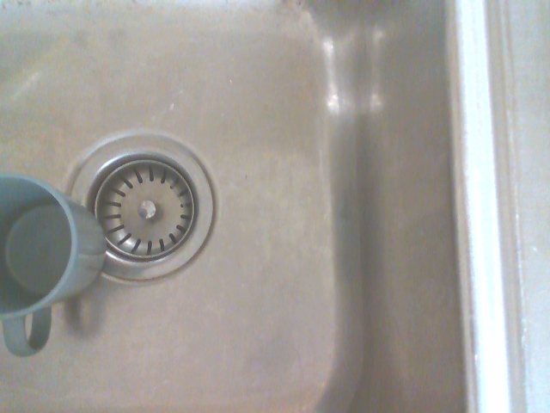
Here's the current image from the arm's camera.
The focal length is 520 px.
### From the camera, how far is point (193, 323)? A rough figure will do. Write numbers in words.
thirty-six centimetres

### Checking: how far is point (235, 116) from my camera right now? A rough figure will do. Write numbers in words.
thirty-seven centimetres

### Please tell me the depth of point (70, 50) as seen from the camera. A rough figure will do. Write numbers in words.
thirty-seven centimetres

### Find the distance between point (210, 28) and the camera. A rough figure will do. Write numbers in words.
thirty-eight centimetres

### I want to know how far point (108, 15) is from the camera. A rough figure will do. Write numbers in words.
thirty-eight centimetres

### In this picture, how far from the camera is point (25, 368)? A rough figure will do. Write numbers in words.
thirty-five centimetres

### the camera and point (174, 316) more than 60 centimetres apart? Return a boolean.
false

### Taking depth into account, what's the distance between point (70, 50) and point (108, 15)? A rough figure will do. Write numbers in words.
four centimetres

